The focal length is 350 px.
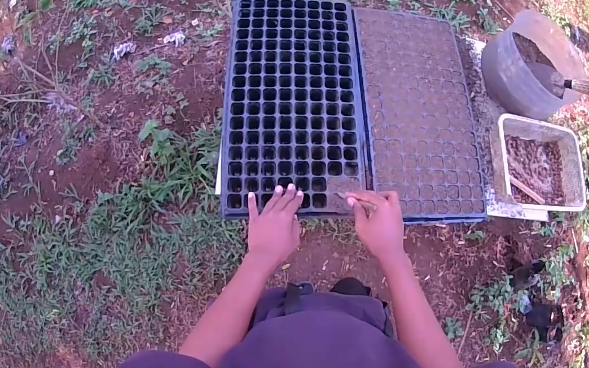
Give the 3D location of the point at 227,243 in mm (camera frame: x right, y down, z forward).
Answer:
(-276, 240, 1389)

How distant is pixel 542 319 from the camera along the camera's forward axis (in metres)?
1.151

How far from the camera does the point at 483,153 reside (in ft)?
2.459

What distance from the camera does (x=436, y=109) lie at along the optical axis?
719 mm

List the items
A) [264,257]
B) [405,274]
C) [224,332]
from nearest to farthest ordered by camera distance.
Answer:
[224,332]
[405,274]
[264,257]

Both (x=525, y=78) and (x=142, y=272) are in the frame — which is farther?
(x=142, y=272)

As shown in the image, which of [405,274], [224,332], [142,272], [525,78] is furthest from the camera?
[142,272]

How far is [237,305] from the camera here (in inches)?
17.17

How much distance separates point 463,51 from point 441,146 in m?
0.344

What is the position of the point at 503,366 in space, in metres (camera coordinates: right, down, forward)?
(0.259, 0.216, 0.324)

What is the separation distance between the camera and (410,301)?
432 millimetres

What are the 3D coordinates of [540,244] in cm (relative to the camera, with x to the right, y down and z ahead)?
(117.0, 24.7, 132.3)

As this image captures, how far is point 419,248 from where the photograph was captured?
1.429 metres

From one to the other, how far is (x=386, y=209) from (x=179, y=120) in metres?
1.174

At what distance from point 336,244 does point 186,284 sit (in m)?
0.649

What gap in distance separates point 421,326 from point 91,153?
1.536 m

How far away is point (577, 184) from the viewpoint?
0.691m

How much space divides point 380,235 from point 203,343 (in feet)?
0.965

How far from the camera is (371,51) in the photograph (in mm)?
742

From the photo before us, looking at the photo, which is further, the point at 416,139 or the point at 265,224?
the point at 416,139

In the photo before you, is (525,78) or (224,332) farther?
(525,78)

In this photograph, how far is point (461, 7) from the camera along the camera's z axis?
171.4cm

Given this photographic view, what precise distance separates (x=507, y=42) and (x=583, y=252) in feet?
4.596
